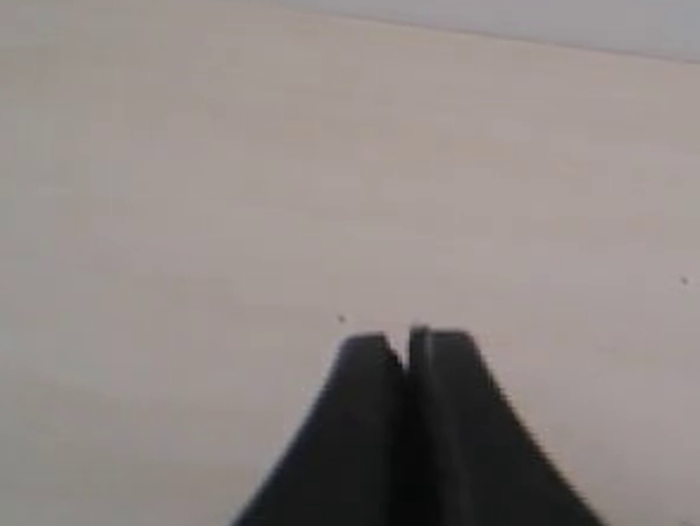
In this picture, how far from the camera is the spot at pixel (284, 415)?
About 0.415 m
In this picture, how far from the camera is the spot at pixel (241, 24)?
About 0.668 m
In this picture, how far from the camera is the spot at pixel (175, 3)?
About 0.682 m
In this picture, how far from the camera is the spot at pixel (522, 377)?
About 0.446 m
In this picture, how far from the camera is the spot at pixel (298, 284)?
About 0.476 m
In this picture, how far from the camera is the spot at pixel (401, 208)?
About 0.530 m
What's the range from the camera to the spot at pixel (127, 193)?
About 0.513 m
